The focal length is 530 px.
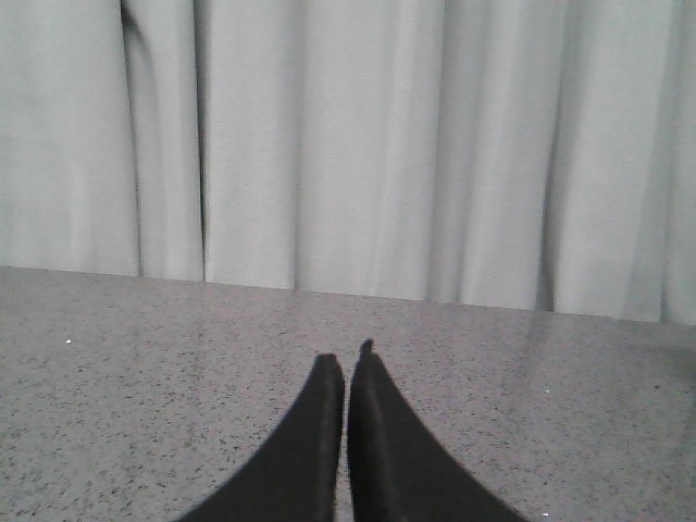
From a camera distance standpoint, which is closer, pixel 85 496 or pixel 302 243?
pixel 85 496

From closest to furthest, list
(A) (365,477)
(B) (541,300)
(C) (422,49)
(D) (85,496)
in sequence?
1. (A) (365,477)
2. (D) (85,496)
3. (C) (422,49)
4. (B) (541,300)

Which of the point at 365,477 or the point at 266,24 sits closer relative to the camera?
the point at 365,477

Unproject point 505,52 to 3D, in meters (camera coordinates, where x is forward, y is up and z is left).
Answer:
(0.563, 0.195, -0.163)

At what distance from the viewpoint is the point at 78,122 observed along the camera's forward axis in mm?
597

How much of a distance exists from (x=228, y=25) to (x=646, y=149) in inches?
18.41

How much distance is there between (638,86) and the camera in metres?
0.574

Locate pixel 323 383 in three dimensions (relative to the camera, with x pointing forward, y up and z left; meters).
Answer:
(0.096, -0.026, 0.005)

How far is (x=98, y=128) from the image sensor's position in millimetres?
596

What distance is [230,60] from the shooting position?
57.8 cm

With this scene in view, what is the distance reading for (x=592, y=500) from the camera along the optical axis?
1.063ft

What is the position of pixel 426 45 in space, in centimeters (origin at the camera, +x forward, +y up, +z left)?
(55.0, 19.8, -8.0)

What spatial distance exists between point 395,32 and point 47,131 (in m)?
0.400

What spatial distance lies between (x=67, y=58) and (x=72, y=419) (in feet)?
1.317

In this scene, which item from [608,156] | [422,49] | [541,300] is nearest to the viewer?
[422,49]

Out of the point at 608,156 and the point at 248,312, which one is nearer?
the point at 248,312

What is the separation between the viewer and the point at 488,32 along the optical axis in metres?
0.583

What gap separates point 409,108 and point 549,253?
0.255 meters

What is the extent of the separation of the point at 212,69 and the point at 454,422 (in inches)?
16.95

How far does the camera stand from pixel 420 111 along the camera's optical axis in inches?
22.43

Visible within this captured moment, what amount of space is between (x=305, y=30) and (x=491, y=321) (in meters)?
0.381

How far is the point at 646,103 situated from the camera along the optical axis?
1.888 ft

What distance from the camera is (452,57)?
594mm
